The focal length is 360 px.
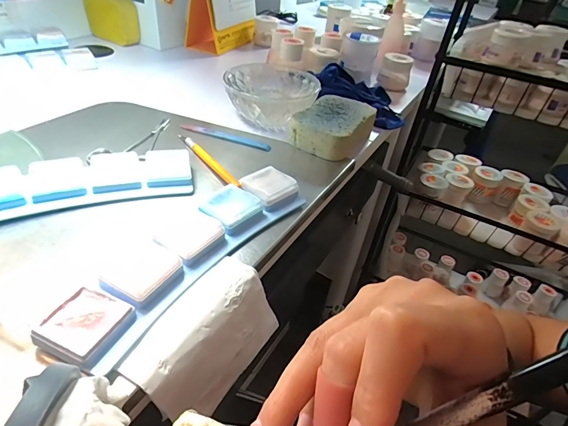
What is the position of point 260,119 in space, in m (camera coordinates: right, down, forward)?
(-0.030, -0.116, 0.448)

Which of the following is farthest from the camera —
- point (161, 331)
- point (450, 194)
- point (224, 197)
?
point (450, 194)

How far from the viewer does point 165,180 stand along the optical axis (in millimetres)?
338

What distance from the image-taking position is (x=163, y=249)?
266 mm

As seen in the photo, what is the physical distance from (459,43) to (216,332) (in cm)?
64.5

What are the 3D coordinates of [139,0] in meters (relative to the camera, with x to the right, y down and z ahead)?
(-0.252, -0.371, 0.628)

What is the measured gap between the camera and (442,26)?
726 millimetres

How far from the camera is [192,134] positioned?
1.403ft

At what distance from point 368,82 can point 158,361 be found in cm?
55.2

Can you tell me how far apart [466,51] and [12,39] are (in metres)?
0.725

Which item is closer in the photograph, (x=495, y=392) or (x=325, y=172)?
(x=495, y=392)

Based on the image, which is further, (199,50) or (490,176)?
(490,176)

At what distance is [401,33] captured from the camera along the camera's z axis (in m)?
0.752

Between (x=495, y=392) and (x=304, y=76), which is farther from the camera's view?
(x=304, y=76)

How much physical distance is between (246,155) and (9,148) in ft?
0.789

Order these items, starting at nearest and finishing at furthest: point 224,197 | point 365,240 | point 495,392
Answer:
point 495,392 < point 224,197 < point 365,240

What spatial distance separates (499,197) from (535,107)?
0.909 ft

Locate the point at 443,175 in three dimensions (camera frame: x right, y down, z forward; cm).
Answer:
(33.2, -7.9, 75.4)

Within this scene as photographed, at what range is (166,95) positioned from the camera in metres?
0.610

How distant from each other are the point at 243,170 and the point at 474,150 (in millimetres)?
2019

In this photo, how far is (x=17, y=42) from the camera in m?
0.551

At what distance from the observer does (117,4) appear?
24.38 inches

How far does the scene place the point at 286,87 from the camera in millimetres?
488
